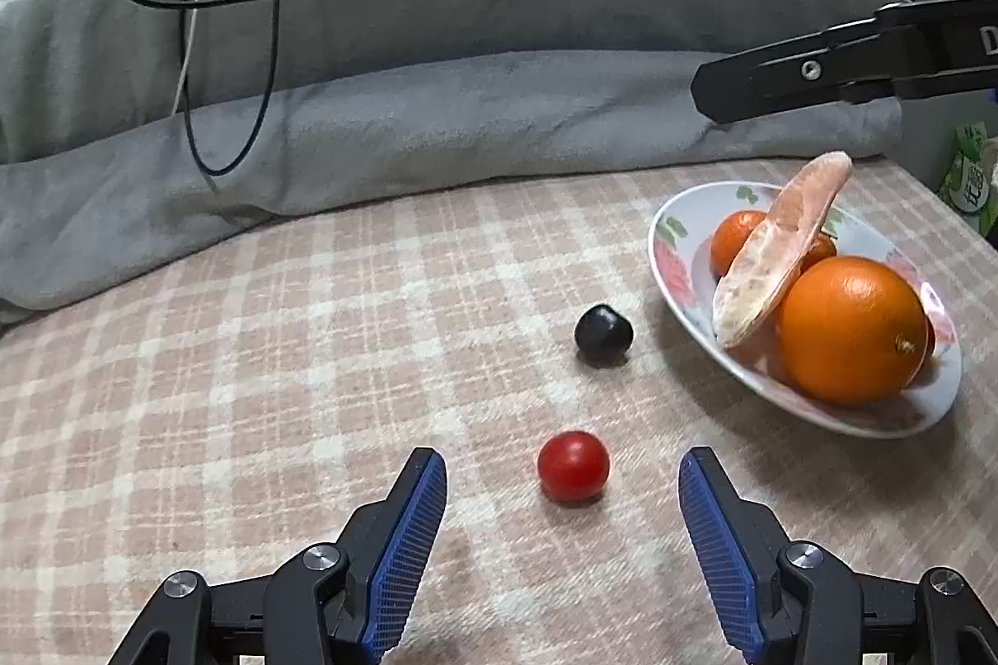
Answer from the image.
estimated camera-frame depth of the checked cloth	17.7 cm
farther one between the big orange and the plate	the plate
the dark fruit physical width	2.4 cm
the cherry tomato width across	2.5 cm
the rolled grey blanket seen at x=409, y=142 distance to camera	27.0 cm
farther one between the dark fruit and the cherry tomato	the dark fruit
